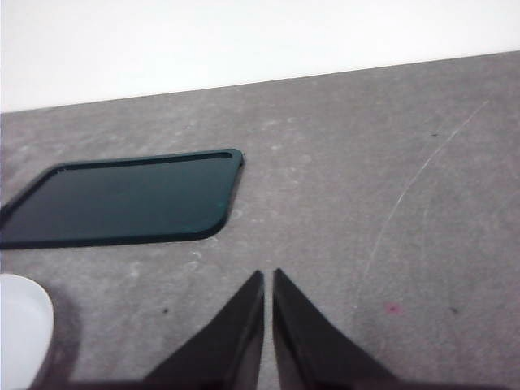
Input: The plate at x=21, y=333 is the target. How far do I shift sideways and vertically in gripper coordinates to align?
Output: 17.8 cm left, 11.9 cm down
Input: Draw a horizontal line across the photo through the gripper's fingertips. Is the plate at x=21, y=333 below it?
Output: yes
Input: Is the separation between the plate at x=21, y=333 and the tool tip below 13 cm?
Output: no
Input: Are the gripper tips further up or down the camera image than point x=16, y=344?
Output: up
